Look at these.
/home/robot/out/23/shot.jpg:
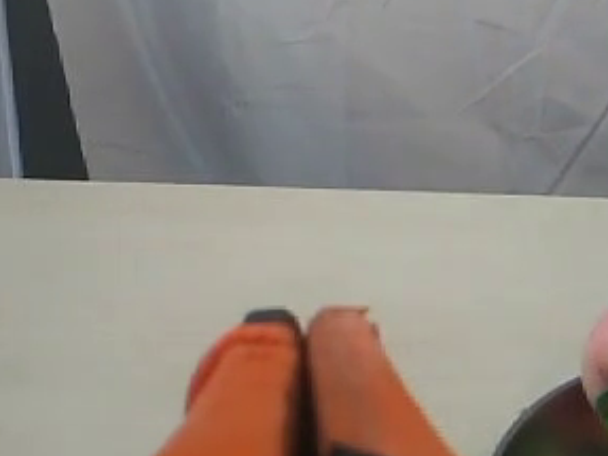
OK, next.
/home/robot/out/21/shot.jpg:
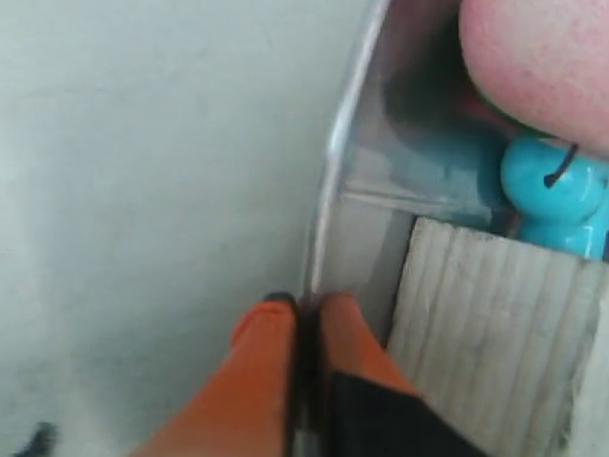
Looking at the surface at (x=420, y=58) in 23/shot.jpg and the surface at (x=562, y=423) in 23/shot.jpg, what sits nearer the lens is the surface at (x=562, y=423) in 23/shot.jpg.
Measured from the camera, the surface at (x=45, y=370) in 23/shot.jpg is 531 mm away.
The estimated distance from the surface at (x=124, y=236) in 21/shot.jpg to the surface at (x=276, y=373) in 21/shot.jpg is 90 mm.
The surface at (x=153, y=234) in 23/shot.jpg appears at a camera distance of 661 mm.
